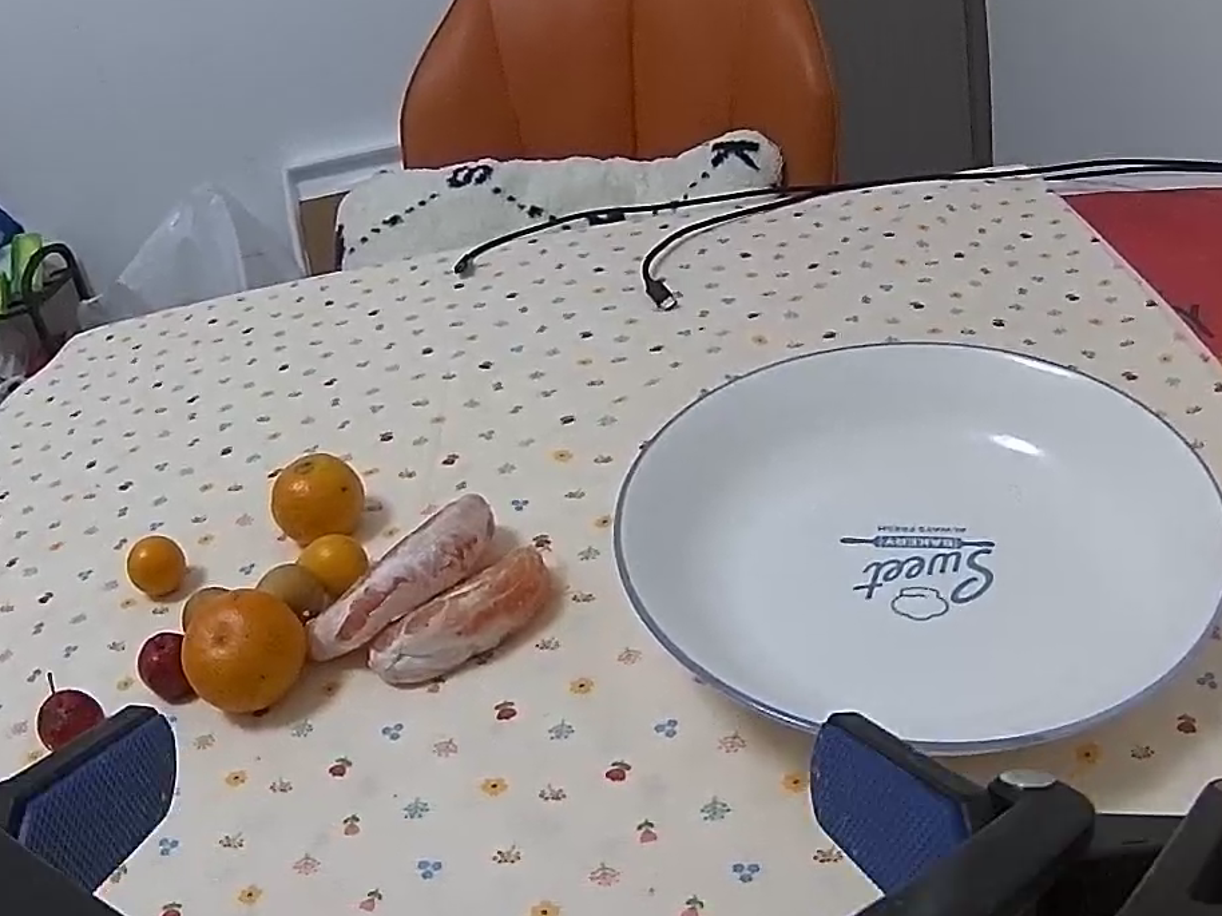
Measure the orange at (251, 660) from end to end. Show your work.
Real span ≈ 3.9 cm
Edge pixels: (209, 607), (281, 697)
Apparent span = √((281 − 209)² + (697 − 607)²) = 115 px
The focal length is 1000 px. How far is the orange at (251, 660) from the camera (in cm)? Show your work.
Depth = focal length × real span / apparent span = 1000 × 3.9 / 115 = 33.9 cm
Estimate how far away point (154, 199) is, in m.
1.92
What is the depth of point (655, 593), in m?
0.30
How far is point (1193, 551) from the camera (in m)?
0.26
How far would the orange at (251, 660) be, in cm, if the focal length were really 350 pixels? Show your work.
Depth = focal length × real span / apparent span = 350 × 3.9 / 115 = 11.9 cm
